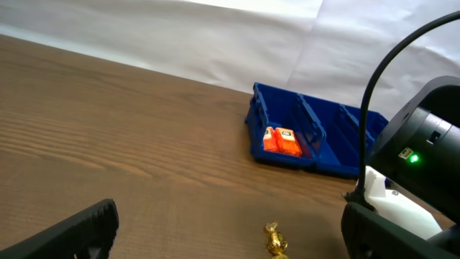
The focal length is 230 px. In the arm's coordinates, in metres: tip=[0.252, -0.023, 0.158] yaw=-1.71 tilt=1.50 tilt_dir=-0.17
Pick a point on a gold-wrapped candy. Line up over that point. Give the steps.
Gold-wrapped candy: pixel (275, 241)
Spot straight below the gripper: below the picture
Offset right in the picture: about 0.095 m
Offset up in the picture: about 0.102 m
Picture right, in the arm's axes = (cos(yaw), sin(yaw)) = (cos(-1.71), sin(-1.71)) = (-0.139, -0.990)
Picture up, in the arm's axes = (-sin(yaw), cos(yaw)) = (0.990, -0.139)
Move = offset right * picture right + offset up * picture up = 0.095 * (-0.139, -0.990) + 0.102 * (0.990, -0.139) = (0.088, -0.108) m
New position = tip + move = (0.252, -0.023) + (0.088, -0.108) = (0.340, -0.131) m
Length of the move = sqrt(0.088^2 + (-0.108)^2) = 0.139 m
Already lined up (within 0.02 m)? 0.139 >= 0.02, so no
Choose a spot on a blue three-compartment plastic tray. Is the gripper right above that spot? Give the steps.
Blue three-compartment plastic tray: pixel (318, 122)
Spot straight below the gripper: below the picture
Offset right in the picture: about 0.165 m
Offset up in the picture: about 0.285 m
Picture right, in the arm's axes = (cos(yaw), sin(yaw)) = (cos(-1.71), sin(-1.71)) = (-0.139, -0.990)
Picture up, in the arm's axes = (-sin(yaw), cos(yaw)) = (0.990, -0.139)
Move = offset right * picture right + offset up * picture up = 0.165 * (-0.139, -0.990) + 0.285 * (0.990, -0.139) = (0.259, -0.203) m
New position = tip + move = (0.252, -0.023) + (0.259, -0.203) = (0.511, -0.226) m
Length of the move = sqrt(0.259^2 + (-0.203)^2) = 0.329 m
Lined up (within 0.02 m)? 0.329 >= 0.02, so no
